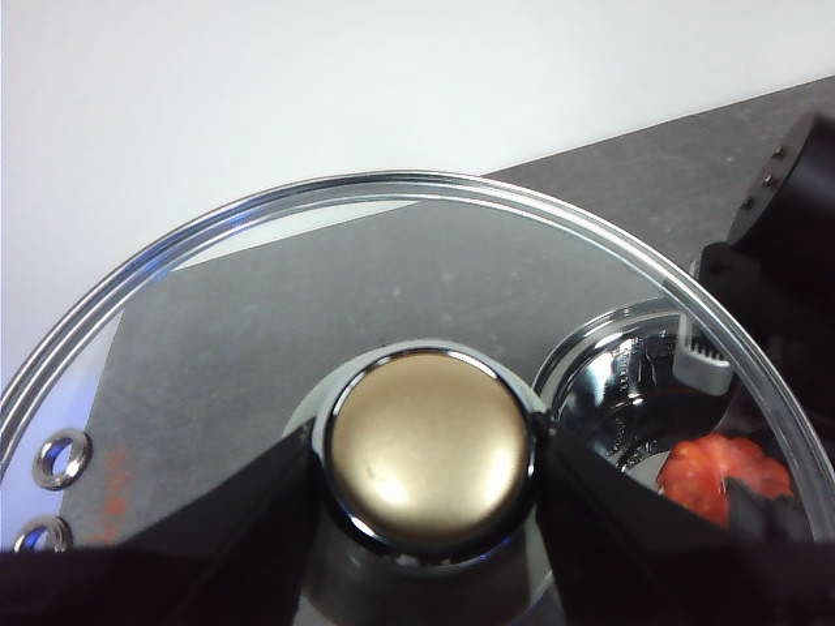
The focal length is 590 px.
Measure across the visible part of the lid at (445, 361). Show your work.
Real size: about 20.9 cm
Edges: (26, 361), (767, 361)
Size in the image = 767 - 26 = 741 px
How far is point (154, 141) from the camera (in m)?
0.750
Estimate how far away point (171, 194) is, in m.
0.801
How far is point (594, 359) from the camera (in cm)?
42.1
